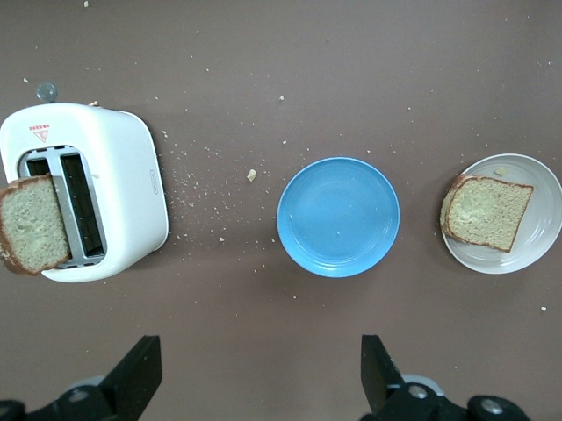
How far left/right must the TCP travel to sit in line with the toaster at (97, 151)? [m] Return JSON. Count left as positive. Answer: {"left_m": 0.211}
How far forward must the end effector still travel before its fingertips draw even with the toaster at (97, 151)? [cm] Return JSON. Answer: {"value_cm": 24.6}
